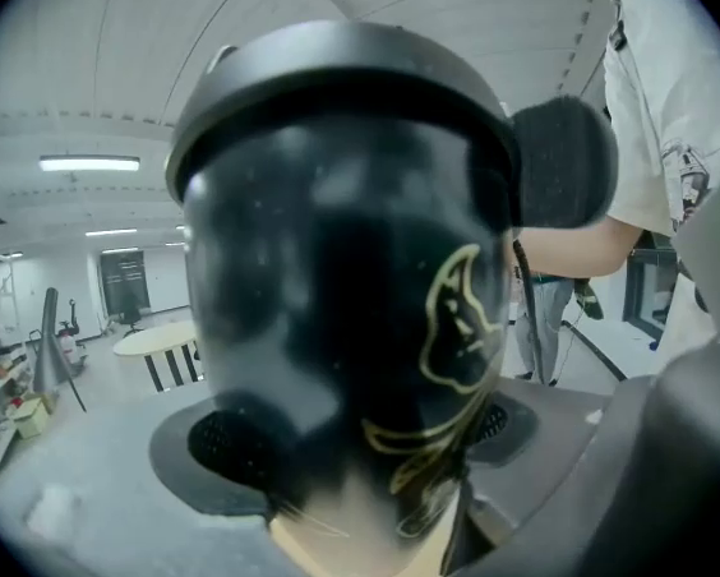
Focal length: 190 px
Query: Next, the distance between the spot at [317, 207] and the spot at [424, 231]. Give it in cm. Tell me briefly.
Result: That's roughly 5.7 centimetres.
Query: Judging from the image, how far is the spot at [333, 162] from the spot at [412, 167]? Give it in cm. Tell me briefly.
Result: Close to 4.3 centimetres.
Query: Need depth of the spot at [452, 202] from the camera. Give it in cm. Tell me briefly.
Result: Depth: 9.8 centimetres.
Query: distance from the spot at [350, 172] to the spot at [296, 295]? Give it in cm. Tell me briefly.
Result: roughly 7.0 centimetres
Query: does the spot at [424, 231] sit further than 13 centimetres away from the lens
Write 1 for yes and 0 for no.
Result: 0
